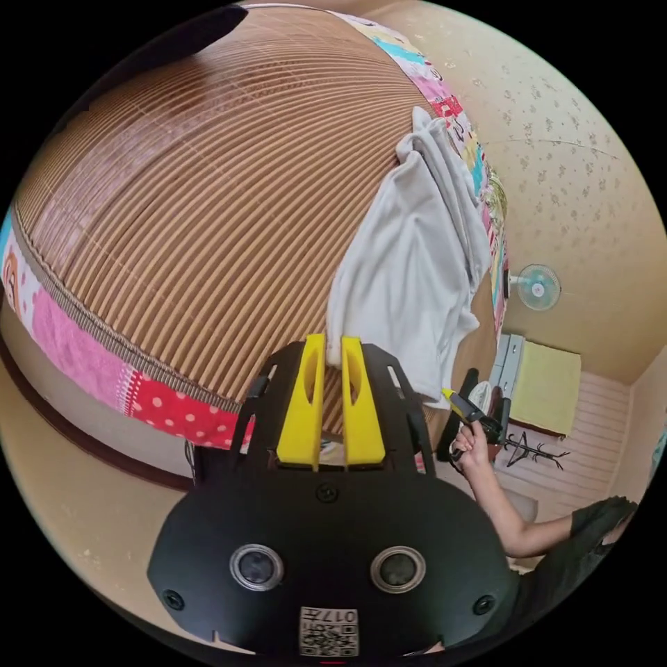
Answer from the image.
**Question:** Distance, the striped bamboo mat near 208,194 to point 221,374? Round it.
**Answer:** 13 cm

**Question:** Hey, which is nearer the camera, point 390,207 or point 232,362?
**Answer:** Point 232,362

**Question:** Taking point 221,374 as the closer one, how much farther is point 492,344? Round it.
**Answer:** 90 cm

